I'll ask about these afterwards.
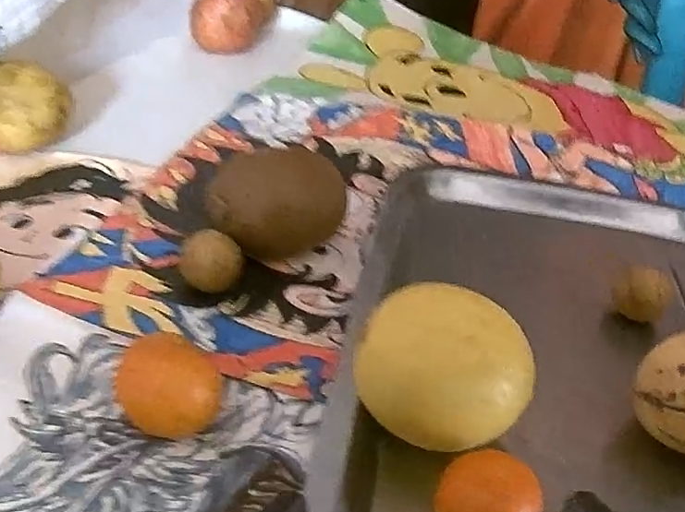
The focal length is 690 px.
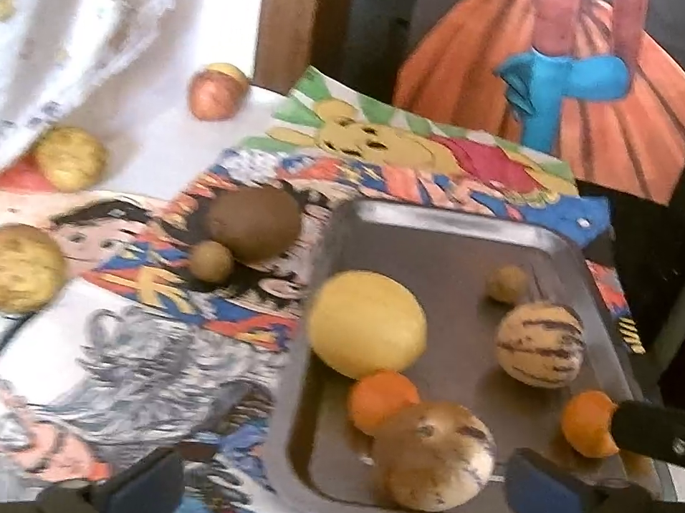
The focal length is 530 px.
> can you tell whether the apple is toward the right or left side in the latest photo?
left
